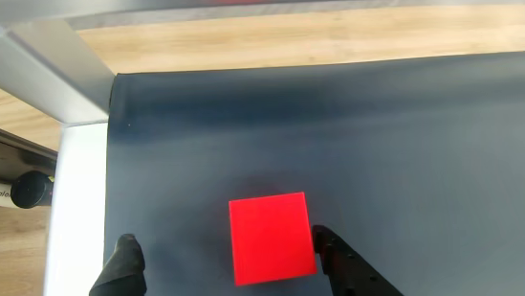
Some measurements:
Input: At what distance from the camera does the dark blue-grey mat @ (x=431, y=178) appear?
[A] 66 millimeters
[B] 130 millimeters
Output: B
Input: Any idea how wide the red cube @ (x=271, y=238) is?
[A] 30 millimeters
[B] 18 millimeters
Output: A
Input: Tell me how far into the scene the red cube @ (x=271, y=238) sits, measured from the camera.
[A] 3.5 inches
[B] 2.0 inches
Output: A
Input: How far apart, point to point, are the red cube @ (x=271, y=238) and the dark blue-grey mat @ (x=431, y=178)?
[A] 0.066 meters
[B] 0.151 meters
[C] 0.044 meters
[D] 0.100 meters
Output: D
